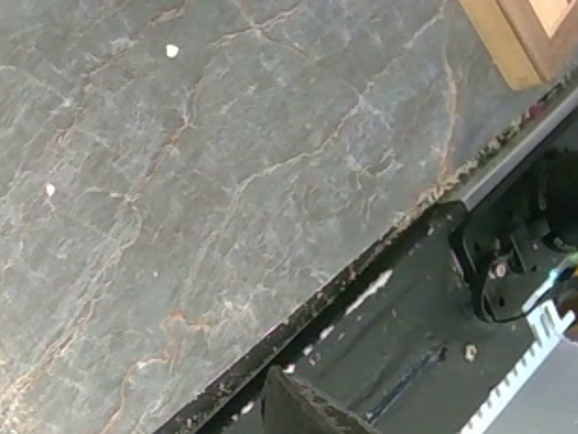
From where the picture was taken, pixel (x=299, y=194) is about eighteen inches away.
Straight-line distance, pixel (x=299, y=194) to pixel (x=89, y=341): six inches.
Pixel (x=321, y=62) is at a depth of nineteen inches.
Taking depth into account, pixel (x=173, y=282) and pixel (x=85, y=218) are two inches apart.
